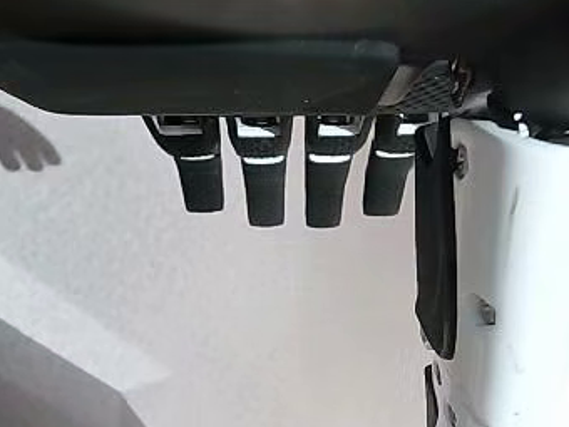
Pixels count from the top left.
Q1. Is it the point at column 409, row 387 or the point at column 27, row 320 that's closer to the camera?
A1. The point at column 27, row 320

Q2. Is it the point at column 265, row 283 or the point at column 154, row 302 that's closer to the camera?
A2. The point at column 154, row 302

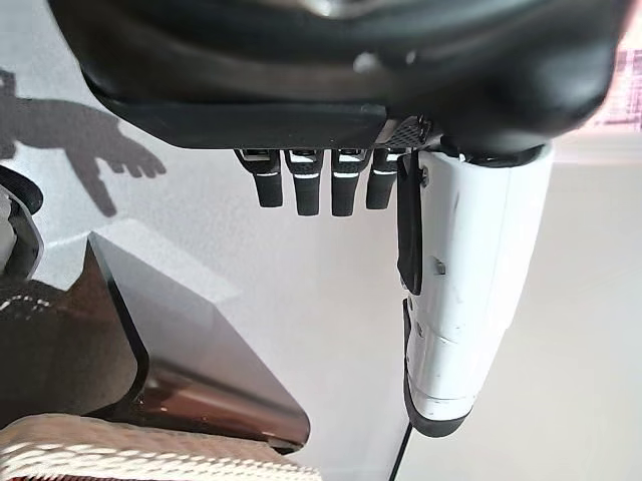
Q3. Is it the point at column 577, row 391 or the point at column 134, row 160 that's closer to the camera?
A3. The point at column 134, row 160

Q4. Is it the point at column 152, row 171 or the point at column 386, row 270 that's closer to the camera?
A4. The point at column 152, row 171

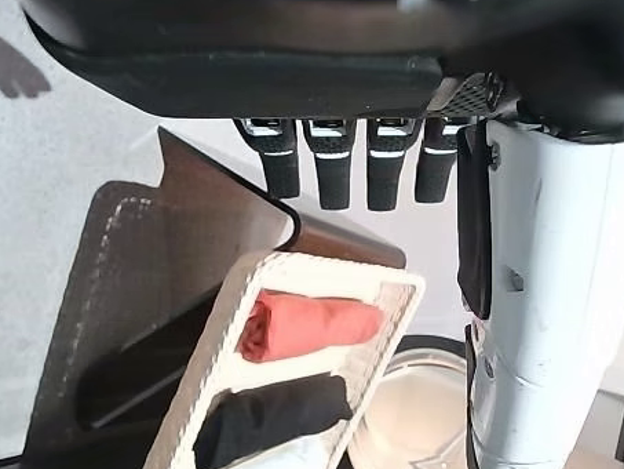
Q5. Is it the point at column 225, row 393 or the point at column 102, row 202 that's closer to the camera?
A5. The point at column 225, row 393

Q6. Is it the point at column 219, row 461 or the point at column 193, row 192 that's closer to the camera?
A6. The point at column 219, row 461

